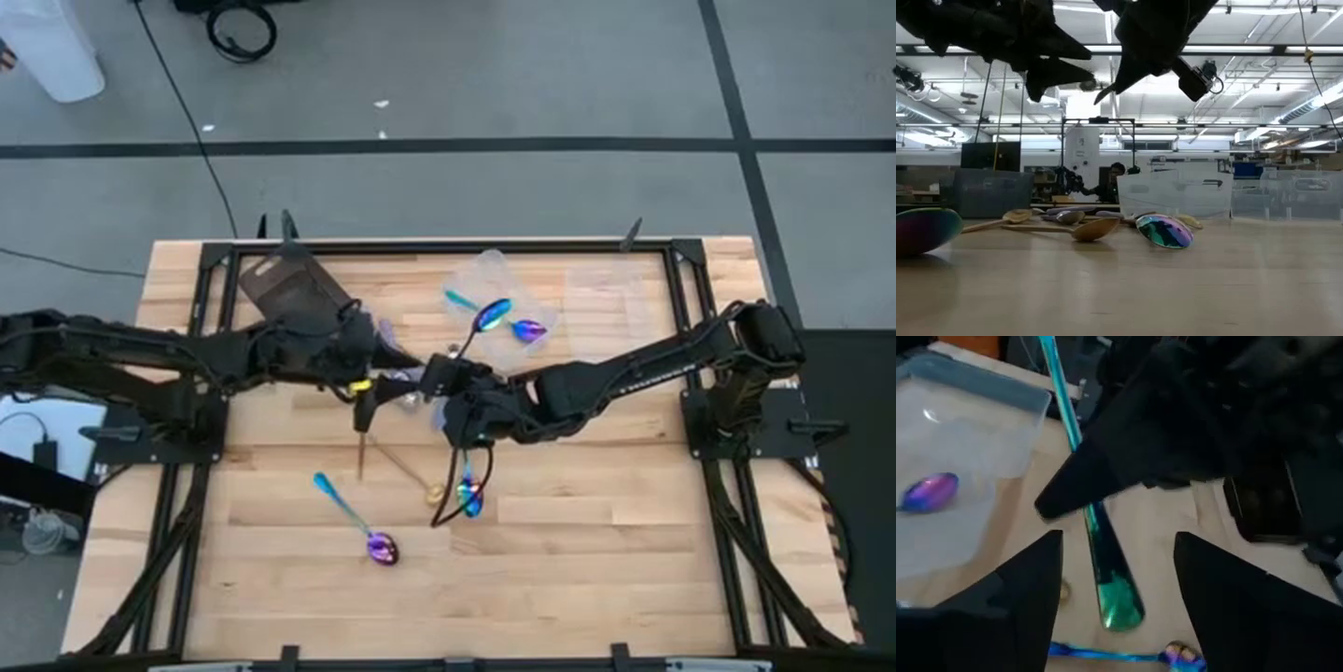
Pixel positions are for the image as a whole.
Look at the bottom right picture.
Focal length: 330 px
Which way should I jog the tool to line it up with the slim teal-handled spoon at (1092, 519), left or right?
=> left
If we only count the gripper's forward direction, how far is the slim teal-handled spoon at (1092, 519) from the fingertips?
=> 3.8 centimeters
